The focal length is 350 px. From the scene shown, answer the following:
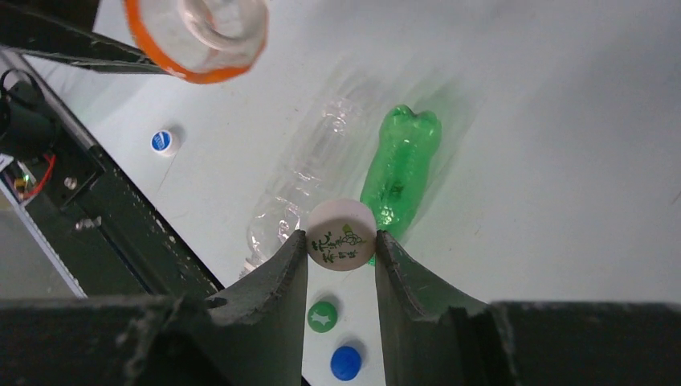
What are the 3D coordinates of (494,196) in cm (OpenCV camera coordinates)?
(15.8, 0.3, 36.1)

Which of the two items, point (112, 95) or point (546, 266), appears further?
point (112, 95)

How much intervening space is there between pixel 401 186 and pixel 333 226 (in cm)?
21.3

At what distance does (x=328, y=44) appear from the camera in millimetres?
426

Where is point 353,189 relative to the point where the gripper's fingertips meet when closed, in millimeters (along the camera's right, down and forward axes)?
(12, -22, 233)

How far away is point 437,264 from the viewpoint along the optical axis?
0.356m

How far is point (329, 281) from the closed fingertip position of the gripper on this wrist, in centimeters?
23.1

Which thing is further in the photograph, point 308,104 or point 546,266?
point 308,104

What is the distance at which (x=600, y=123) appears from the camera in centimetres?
36.1

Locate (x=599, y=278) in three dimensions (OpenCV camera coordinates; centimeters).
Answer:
(24.8, 8.2, 33.1)

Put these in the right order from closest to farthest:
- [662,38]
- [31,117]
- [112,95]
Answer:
[662,38]
[31,117]
[112,95]

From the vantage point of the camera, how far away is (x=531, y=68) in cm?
38.3

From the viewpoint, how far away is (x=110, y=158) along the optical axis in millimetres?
444

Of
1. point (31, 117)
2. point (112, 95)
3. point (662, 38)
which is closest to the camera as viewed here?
point (662, 38)

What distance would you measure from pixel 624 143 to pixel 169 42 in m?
0.419

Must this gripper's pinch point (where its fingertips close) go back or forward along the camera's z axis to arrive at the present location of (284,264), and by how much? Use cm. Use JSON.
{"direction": "back", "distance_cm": 4.8}

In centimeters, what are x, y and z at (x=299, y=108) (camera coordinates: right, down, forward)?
(-5.3, -10.2, 41.3)

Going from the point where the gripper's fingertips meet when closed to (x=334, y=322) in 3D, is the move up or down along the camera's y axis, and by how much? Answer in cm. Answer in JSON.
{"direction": "down", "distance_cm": 11.3}

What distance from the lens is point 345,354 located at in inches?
13.49

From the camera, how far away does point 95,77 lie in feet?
1.531

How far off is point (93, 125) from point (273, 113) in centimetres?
24.8

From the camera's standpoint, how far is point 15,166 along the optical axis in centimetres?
45.6

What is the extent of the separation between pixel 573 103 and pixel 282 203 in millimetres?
336

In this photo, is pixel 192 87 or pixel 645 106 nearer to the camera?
pixel 645 106

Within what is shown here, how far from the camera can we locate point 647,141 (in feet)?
1.149

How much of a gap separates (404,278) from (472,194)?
0.988ft

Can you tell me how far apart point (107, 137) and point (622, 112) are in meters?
0.606
